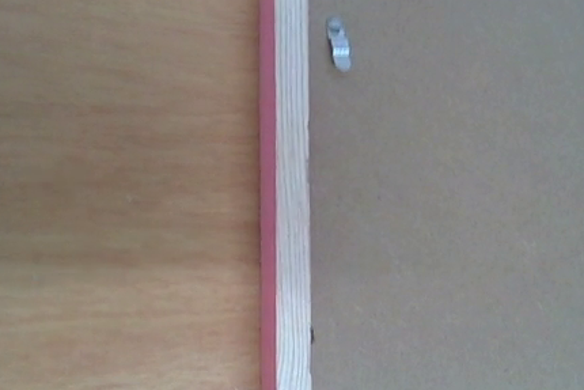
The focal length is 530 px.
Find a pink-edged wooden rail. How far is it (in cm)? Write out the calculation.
Location: (291, 208)
Edge pixels: (261, 262), (310, 262)
Apparent size = 310 - 261 = 49 px
Actual size ≈ 2.0 cm
Depth = focal length * actual size / apparent size = 530 * 2.0 / 49 = 21.6 cm
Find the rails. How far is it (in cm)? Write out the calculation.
Location: (338, 45)
Edge pixels: (334, 18), (343, 70)
Apparent size = sqrt((343 - 334)^2 + (70 - 18)^2) = 53 px
Actual size ≈ 2.4 cm
Depth = focal length * actual size / apparent size = 530 * 2.4 / 53 = 24.0 cm
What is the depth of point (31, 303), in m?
0.188
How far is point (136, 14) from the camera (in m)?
0.204
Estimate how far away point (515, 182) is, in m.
0.258
